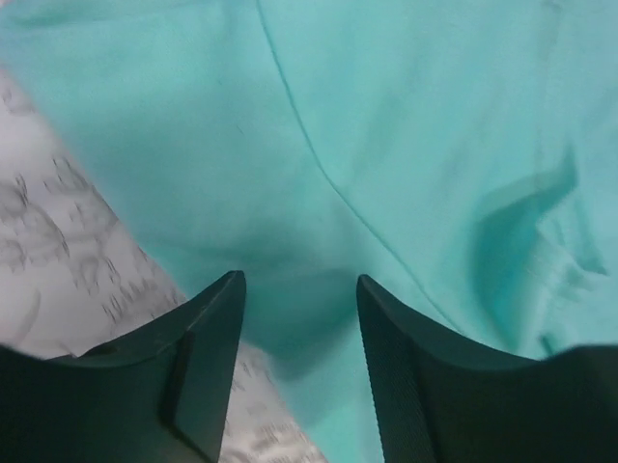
left/right distance from the fingertips to the teal cloth at (423, 145) Right 5.5 centimetres
Please estimate how far the teal cloth at (423, 145) lies ahead of the gripper tips along its pointing axis. ~5.5 centimetres
